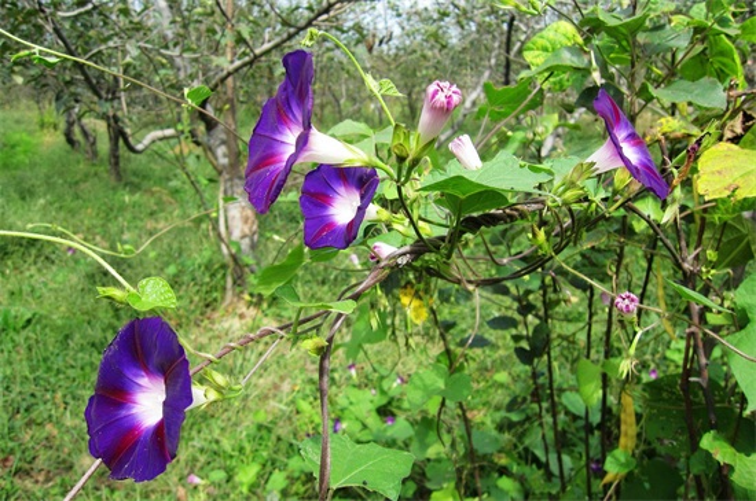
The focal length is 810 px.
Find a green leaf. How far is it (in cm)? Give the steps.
Pixel: (488, 177)
Edge pixels: (424, 183), (550, 172)
Size in pixels = sqrt((550 - 424)^2 + (183 - 172)^2) = 126 px
True size ≈ 5.0 cm
Depth = focal length * true size / size in pixels = 810 * 5.0 / 126 = 32.1 cm
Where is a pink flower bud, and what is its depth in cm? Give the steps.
Pixel: (437, 109)
Edge pixels: (421, 144), (448, 83)
Size in pixels = sqrt((448 - 421)^2 + (144 - 83)^2) = 67 px
True size ≈ 2.8 cm
Depth = focal length * true size / size in pixels = 810 * 2.8 / 67 = 33.9 cm
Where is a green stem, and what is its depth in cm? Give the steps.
Pixel: (362, 74)
Edge pixels: (326, 32), (395, 124)
Size in pixels = sqrt((395 - 326)^2 + (124 - 32)^2) = 115 px
True size ≈ 4.9 cm
Depth = focal length * true size / size in pixels = 810 * 4.9 / 115 = 34.5 cm
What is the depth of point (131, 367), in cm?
33.4
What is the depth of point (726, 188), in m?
0.397
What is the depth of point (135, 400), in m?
0.340
